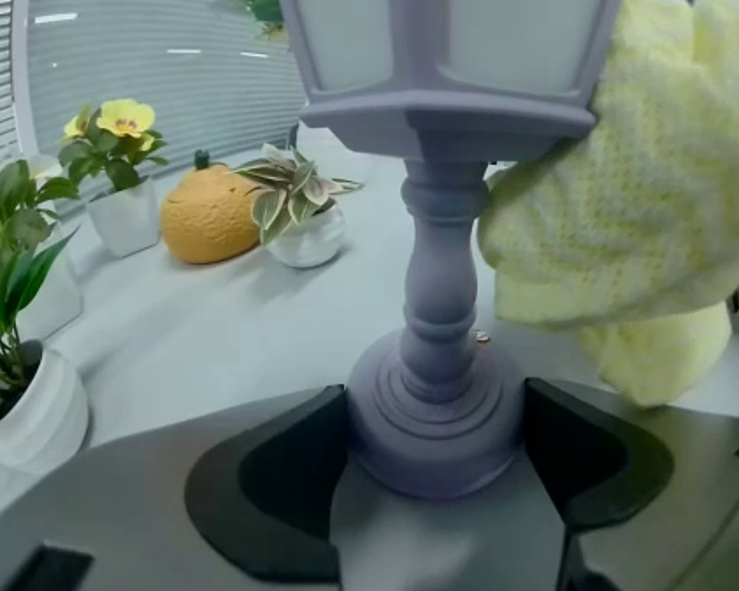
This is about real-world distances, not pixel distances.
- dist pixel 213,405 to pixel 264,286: 92 mm
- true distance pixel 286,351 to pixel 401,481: 89 mm
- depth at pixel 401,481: 80 mm
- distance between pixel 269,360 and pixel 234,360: 21 mm
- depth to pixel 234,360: 144 mm
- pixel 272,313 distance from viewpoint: 170 mm
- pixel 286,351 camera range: 146 mm
